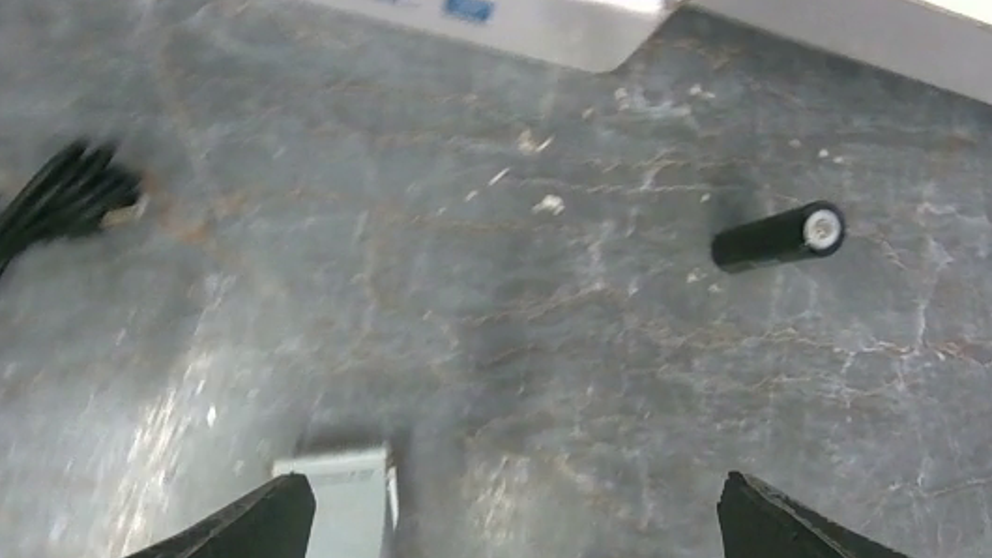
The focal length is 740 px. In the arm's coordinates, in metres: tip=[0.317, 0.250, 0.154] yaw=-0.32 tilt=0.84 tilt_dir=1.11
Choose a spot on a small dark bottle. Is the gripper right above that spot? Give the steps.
Small dark bottle: pixel (803, 233)
Spot straight below the gripper: (465, 431)
Gap right in the picture ~ 0.104 m
Gap up in the picture ~ 0.067 m
Picture right, in the arm's axes = (cos(yaw), sin(yaw)) = (cos(-0.32), sin(-0.32)) = (0.949, -0.315)
Picture up, in the arm's axes = (-sin(yaw), cos(yaw)) = (0.315, 0.949)
Move = gap right * picture right + gap up * picture up = 0.104 * (0.949, -0.315) + 0.067 * (0.315, 0.949) = (0.120, 0.031) m
New position = tip + move = (0.317, 0.250) + (0.120, 0.031) = (0.437, 0.281) m
Distance to move = sqrt(0.120**2 + 0.031**2) = 0.124 m
Lined up (within 0.02 m)? 0.124 >= 0.02, so no
